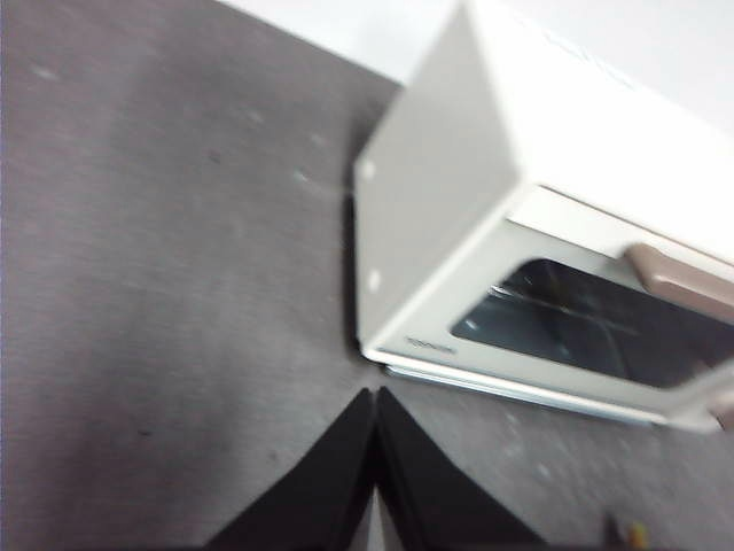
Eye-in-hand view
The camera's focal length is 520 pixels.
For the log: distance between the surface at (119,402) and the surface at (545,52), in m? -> Best guess: 0.340m.
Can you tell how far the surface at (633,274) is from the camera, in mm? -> It's roughly 296mm from the lens.
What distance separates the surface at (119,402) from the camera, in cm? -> I'd say 29.2cm.
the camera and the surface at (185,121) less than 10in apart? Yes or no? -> No.
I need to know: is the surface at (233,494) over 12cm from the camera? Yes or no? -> Yes.
